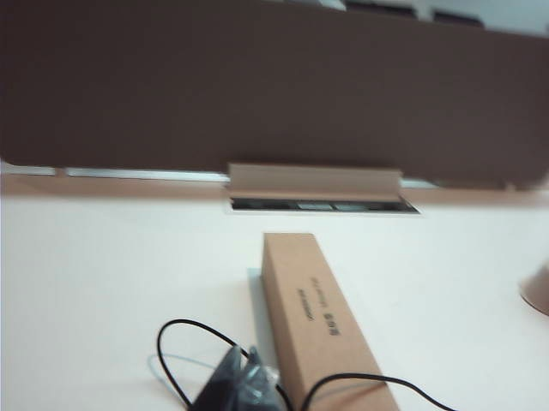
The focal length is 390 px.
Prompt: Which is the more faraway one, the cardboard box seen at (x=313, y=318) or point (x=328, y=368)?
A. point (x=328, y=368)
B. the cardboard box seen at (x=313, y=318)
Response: B

